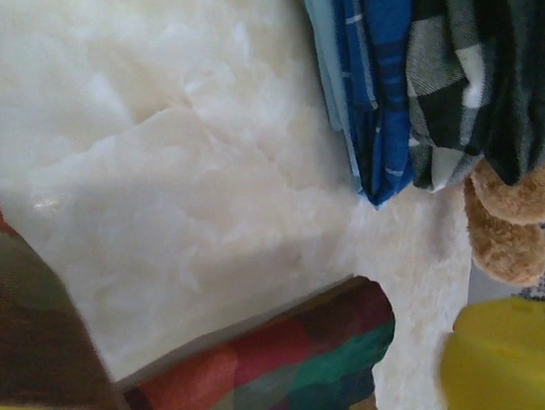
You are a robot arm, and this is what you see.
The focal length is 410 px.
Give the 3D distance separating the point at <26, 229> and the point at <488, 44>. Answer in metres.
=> Straight line: 0.222 metres.
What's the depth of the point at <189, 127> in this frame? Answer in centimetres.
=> Somewhere near 19.9 centimetres.
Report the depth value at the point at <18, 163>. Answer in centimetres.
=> The point at <18, 163> sits about 14.3 centimetres away.
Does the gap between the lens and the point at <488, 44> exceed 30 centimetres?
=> No
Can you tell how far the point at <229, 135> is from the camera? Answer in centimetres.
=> The point at <229, 135> sits about 21.9 centimetres away.
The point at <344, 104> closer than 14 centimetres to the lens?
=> No
